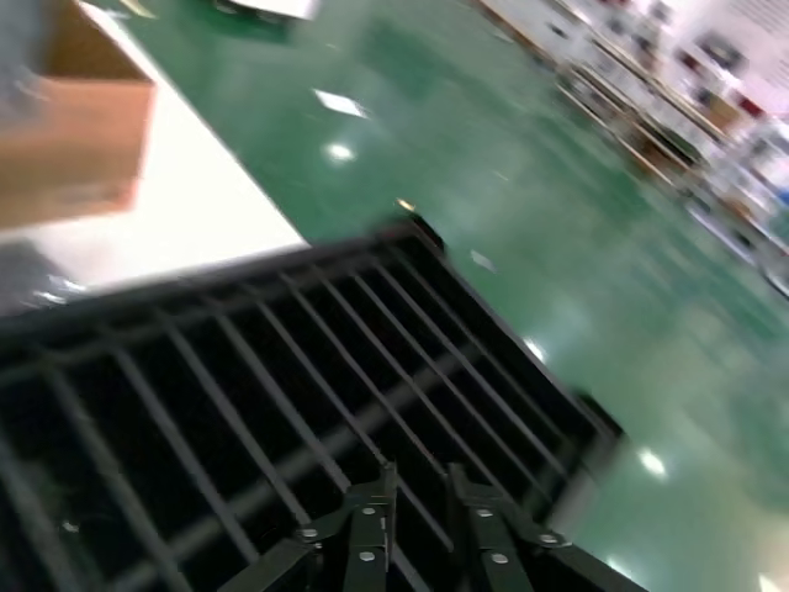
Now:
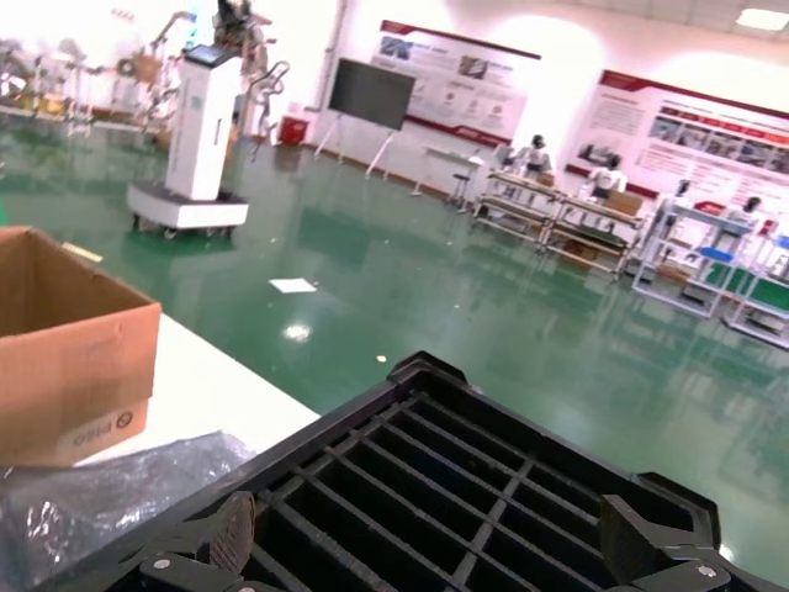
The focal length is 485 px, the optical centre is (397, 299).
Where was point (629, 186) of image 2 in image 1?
[734, 95]
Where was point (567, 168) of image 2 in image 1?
[677, 53]
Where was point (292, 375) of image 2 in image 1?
[313, 196]
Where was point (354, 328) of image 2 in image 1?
[388, 166]
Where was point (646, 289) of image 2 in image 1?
[702, 215]
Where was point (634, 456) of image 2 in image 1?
[611, 371]
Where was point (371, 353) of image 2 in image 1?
[397, 196]
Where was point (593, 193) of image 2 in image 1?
[694, 92]
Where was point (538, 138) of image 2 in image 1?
[659, 6]
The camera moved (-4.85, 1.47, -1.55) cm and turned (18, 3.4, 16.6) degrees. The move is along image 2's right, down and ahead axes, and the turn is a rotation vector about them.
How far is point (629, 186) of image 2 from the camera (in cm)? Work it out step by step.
In image 1: (734, 95)
Lens distortion: small
Corrected for the turn = (734, 95) rotated by (-18, -3.4, -16.6) degrees = (622, 189)
Parallax in x = 622 - 629 = -7 px, too small to triangulate
Estimated depth ≈ 611.9 cm
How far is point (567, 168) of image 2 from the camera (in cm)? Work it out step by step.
In image 1: (677, 53)
Lens distortion: small
Corrected for the turn = (677, 53) rotated by (-18, -3.4, -16.6) degrees = (561, 171)
Parallax in x = 561 - 567 = -6 px, too small to triangulate
Estimated depth ≈ 636.6 cm
